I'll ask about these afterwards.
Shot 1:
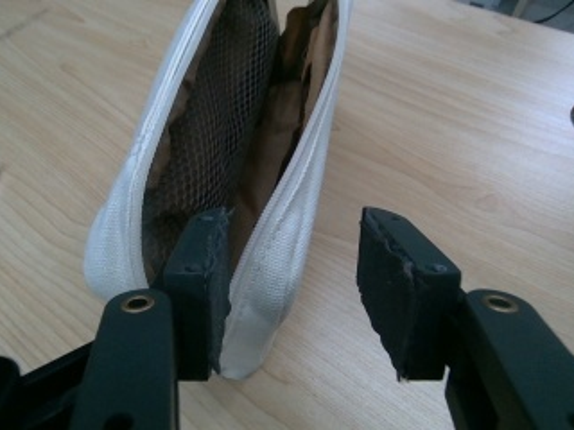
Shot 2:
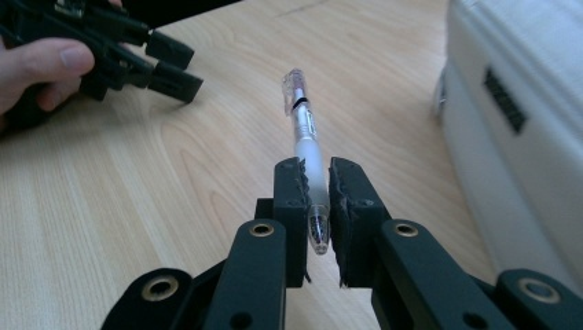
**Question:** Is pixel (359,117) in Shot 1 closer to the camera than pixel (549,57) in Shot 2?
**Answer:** No

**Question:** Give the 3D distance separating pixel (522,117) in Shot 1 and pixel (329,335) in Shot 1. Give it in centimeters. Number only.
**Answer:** 20.3

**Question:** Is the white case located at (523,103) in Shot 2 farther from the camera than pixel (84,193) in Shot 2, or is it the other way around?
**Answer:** pixel (84,193) in Shot 2

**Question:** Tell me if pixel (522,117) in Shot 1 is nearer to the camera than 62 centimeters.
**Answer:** Yes

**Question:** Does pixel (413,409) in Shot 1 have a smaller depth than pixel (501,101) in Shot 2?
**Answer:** No

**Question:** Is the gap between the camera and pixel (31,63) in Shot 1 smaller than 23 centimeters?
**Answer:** No

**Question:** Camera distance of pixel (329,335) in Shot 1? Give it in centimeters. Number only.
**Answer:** 20.1

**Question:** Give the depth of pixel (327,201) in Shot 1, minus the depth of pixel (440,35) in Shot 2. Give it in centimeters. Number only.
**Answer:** -8.4

